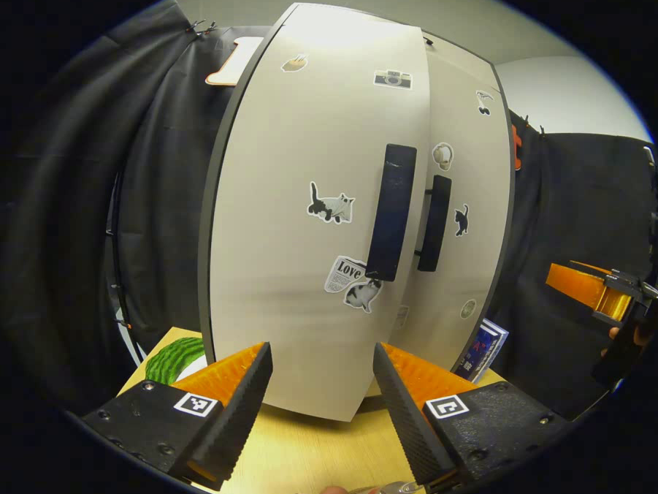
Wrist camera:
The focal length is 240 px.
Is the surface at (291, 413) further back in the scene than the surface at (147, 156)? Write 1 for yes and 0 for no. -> 0
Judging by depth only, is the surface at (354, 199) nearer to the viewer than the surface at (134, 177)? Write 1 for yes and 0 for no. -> 1
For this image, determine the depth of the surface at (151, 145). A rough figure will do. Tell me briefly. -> I'd say 50 cm.
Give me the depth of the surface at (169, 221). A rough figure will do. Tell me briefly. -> It's about 59 cm away.
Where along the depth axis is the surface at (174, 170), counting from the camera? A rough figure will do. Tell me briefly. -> The depth is 56 cm.
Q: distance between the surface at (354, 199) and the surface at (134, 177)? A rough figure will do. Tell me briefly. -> About 71 cm apart.
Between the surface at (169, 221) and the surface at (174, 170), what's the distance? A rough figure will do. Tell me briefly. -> Around 18 cm.
